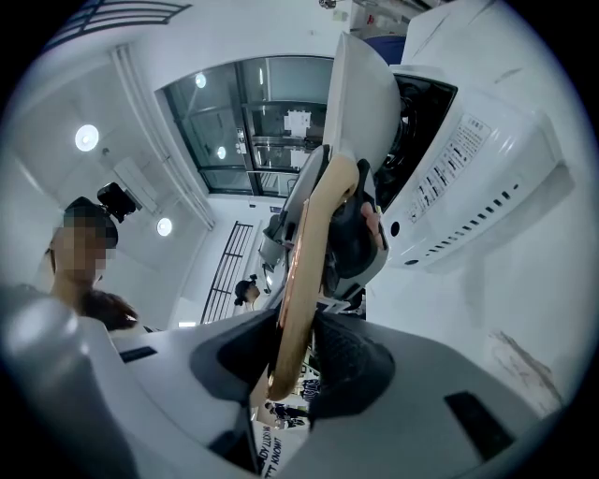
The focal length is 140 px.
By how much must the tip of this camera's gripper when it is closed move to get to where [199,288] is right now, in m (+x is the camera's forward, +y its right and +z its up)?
(3.886, -3.161, -1.487)

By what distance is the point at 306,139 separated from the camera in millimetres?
2647

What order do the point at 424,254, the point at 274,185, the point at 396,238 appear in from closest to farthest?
1. the point at 424,254
2. the point at 396,238
3. the point at 274,185

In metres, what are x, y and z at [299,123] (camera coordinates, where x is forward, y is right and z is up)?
(2.360, 0.052, 2.372)

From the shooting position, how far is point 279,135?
2611mm

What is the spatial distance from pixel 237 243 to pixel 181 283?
2.46 metres

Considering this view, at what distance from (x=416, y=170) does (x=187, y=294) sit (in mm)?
5611

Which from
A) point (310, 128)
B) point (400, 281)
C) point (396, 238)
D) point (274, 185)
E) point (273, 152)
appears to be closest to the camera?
point (396, 238)

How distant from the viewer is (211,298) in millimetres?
3930

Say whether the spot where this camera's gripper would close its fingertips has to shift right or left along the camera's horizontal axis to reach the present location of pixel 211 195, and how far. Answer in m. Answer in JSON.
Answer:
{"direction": "left", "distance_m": 2.794}

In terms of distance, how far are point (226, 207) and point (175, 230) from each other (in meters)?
1.92

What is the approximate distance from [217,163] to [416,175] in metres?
4.54

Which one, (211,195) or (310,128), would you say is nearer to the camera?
(310,128)

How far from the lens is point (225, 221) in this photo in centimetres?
509.1

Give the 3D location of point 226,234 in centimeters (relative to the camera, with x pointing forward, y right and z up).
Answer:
(484.9, -257.0, 27.1)

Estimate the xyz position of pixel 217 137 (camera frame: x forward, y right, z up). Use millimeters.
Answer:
(2707, -1907, 2517)

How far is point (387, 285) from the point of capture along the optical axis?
30.0 cm

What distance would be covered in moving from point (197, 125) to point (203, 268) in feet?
13.80

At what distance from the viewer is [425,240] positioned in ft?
0.45

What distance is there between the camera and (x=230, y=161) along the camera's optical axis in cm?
332.2

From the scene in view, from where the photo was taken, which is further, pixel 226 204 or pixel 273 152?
pixel 226 204

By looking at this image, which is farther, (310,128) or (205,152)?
(205,152)

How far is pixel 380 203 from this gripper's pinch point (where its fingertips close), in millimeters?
242

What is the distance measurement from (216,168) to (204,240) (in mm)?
2655

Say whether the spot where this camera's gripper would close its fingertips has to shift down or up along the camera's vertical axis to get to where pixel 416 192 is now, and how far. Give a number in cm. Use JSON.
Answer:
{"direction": "up", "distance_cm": 11.6}

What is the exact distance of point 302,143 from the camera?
273.3cm

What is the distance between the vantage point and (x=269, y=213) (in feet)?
14.88
